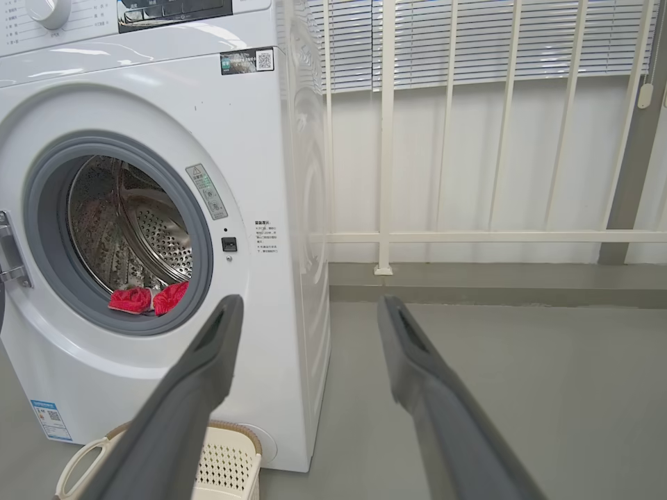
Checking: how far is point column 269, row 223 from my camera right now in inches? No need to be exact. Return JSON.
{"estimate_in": 18}
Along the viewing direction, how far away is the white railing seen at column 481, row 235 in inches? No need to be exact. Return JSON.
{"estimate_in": 56}
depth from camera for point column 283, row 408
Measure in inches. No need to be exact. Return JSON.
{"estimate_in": 22}
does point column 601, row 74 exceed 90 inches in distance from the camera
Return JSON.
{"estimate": false}
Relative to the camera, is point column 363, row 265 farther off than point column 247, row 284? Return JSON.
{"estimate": true}
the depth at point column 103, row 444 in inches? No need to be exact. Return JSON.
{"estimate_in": 21}
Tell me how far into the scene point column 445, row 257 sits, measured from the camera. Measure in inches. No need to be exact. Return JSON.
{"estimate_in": 63}
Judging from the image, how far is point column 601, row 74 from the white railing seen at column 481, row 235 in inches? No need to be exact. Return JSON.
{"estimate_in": 26}
